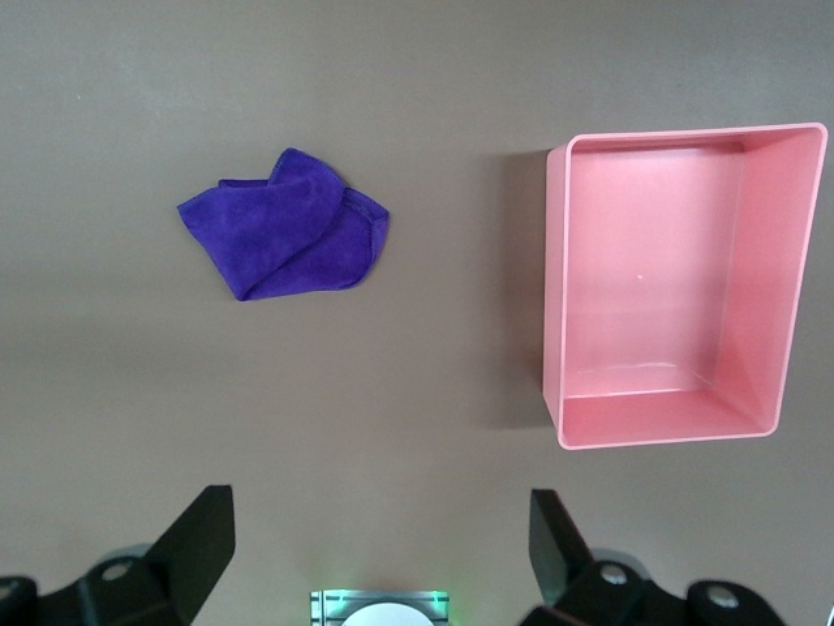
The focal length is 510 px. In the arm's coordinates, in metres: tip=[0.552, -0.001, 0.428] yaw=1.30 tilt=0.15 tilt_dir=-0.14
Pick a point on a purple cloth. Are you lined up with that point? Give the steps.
Purple cloth: at (288, 234)
Where the gripper would land: (398, 269)
Offset right in the picture ≈ -0.115 m
Offset up in the picture ≈ 0.047 m
Picture right, in the arm's axes = (cos(yaw), sin(yaw)) = (cos(1.30), sin(1.30)) = (0.267, 0.964)
Picture up, in the arm's axes = (-sin(yaw), cos(yaw)) = (-0.964, 0.267)
Move = offset right × picture right + offset up × picture up = -0.115 × (0.267, 0.964) + 0.047 × (-0.964, 0.267) = (-0.076, -0.098) m
Goal = tip + move = (0.552, -0.001) + (-0.076, -0.098) = (0.476, -0.099) m
Length of the move = √((-0.076)² + (-0.098)²) = 0.124 m
Lined up (within 0.02 m)? 0.124 ≥ 0.02, so no
